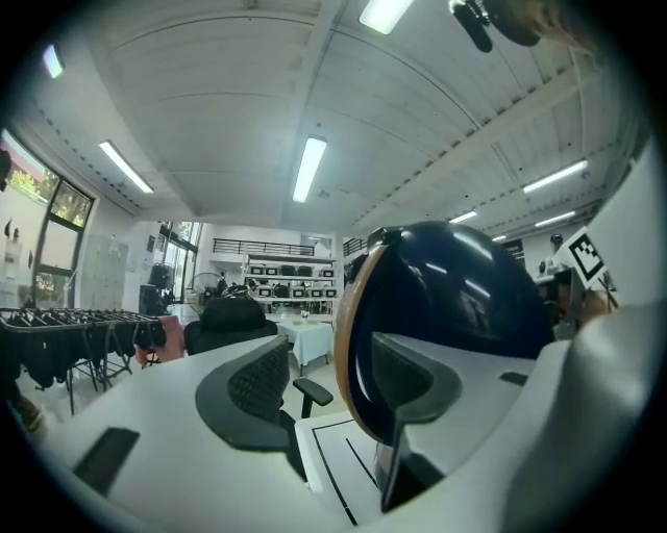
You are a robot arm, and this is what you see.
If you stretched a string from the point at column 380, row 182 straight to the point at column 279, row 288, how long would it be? About 265.8 centimeters.
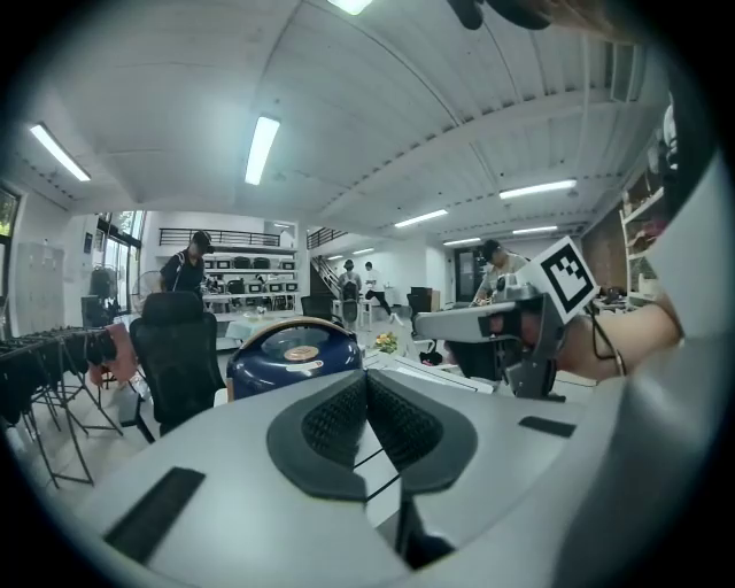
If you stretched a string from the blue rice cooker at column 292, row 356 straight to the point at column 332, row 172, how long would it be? About 284.7 centimeters.
